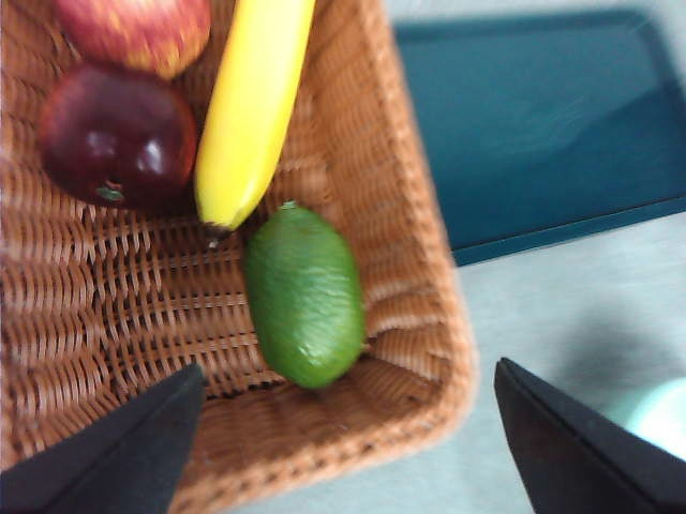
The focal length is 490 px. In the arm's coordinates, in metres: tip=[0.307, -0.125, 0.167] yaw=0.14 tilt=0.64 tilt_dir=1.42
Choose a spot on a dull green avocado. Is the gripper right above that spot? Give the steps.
Dull green avocado: at (306, 295)
Where the gripper would land: (309, 377)
Error right in the picture ≈ -0.004 m
Error up in the picture ≈ 0.035 m
Picture right, in the arm's axes = (cos(yaw), sin(yaw)) = (cos(0.14), sin(0.14)) = (0.990, 0.140)
Picture up, in the arm's axes = (-sin(yaw), cos(yaw)) = (-0.140, 0.990)
Move = error right · picture right + error up · picture up = -0.004 · (0.990, 0.140) + 0.035 · (-0.140, 0.990) = (-0.009, 0.034) m
Goal = tip + move = (0.307, -0.125) + (-0.009, 0.034) = (0.298, -0.091) m
Distance to move = √((-0.009)² + 0.034²) = 0.035 m
Lined up (within 0.02 m)? 0.035 ≥ 0.02, so no
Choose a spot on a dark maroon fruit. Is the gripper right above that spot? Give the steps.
Dark maroon fruit: at (118, 135)
Where the gripper would land: (309, 377)
Error right in the picture ≈ -0.082 m
Error up in the picture ≈ 0.095 m
Picture right, in the arm's axes = (cos(yaw), sin(yaw)) = (cos(0.14), sin(0.14)) = (0.990, 0.140)
Picture up, in the arm's axes = (-sin(yaw), cos(yaw)) = (-0.140, 0.990)
Move = error right · picture right + error up · picture up = -0.082 · (0.990, 0.140) + 0.095 · (-0.140, 0.990) = (-0.094, 0.083) m
Goal = tip + move = (0.307, -0.125) + (-0.094, 0.083) = (0.213, -0.042) m
Distance to move = √((-0.094)² + 0.083²) = 0.125 m
Lined up (within 0.02 m)? 0.125 ≥ 0.02, so no
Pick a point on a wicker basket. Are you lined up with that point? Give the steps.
Wicker basket: at (418, 214)
Where the gripper would land: (309, 377)
Error right in the picture ≈ 0.048 m
Error up in the picture ≈ 0.074 m
Picture right, in the arm's axes = (cos(yaw), sin(yaw)) = (cos(0.14), sin(0.14)) = (0.990, 0.140)
Picture up, in the arm's axes = (-sin(yaw), cos(yaw)) = (-0.140, 0.990)
Move = error right · picture right + error up · picture up = 0.048 · (0.990, 0.140) + 0.074 · (-0.140, 0.990) = (0.037, 0.080) m
Goal = tip + move = (0.307, -0.125) + (0.037, 0.080) = (0.344, -0.045) m
Distance to move = √(0.037² + 0.080²) = 0.088 m
Lined up (within 0.02 m)? 0.088 ≥ 0.02, so no
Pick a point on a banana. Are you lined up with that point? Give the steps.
Banana: at (252, 106)
Where the gripper would land: (309, 377)
Error right in the picture ≈ -0.030 m
Error up in the picture ≈ 0.123 m
Picture right, in the arm's axes = (cos(yaw), sin(yaw)) = (cos(0.14), sin(0.14)) = (0.990, 0.140)
Picture up, in the arm's axes = (-sin(yaw), cos(yaw)) = (-0.140, 0.990)
Move = error right · picture right + error up · picture up = -0.030 · (0.990, 0.140) + 0.123 · (-0.140, 0.990) = (-0.047, 0.118) m
Goal = tip + move = (0.307, -0.125) + (-0.047, 0.118) = (0.260, -0.007) m
Distance to move = √((-0.047)² + 0.118²) = 0.127 m
Lined up (within 0.02 m)? 0.127 ≥ 0.02, so no
